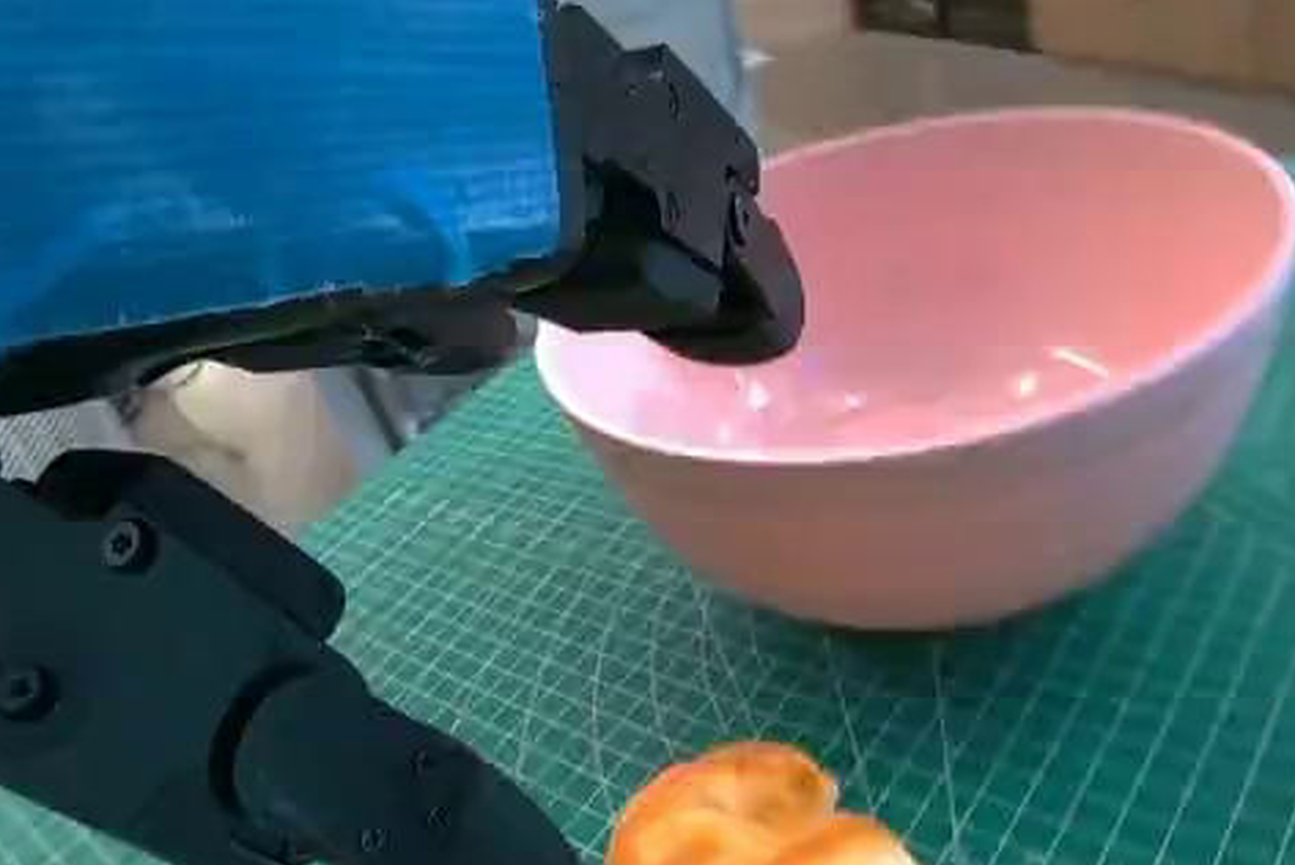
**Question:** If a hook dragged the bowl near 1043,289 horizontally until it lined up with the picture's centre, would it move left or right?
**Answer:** Left

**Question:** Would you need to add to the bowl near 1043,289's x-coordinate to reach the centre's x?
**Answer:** No

